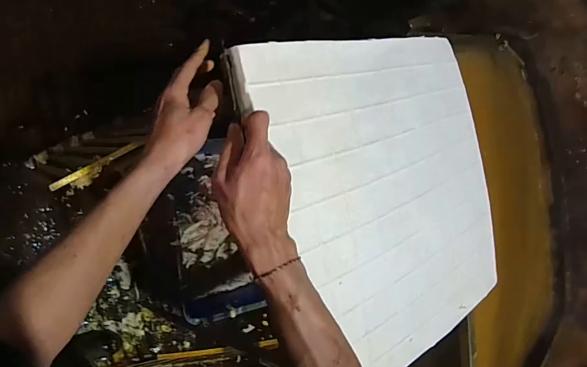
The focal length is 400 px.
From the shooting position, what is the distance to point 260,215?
362 mm

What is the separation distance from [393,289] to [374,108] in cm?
26.3

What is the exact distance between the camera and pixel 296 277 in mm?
354

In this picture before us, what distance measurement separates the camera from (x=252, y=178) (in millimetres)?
362

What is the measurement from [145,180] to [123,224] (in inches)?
1.94

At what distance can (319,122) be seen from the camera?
492mm

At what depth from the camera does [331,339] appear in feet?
1.140

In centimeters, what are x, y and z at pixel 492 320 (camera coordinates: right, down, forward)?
(70.8, 46.8, 121.3)

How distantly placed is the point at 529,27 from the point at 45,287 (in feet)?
5.685

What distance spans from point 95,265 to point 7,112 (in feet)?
3.632

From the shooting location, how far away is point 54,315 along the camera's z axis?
0.860 ft

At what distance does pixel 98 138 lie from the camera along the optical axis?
1.181 meters

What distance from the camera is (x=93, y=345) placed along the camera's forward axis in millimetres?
1107

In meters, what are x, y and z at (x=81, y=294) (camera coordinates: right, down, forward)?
(-0.170, 0.094, 0.287)

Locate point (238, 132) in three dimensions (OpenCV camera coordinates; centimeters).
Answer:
(-5.5, -5.1, 39.6)

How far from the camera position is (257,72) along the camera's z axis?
0.440 metres

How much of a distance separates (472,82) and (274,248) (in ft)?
3.548
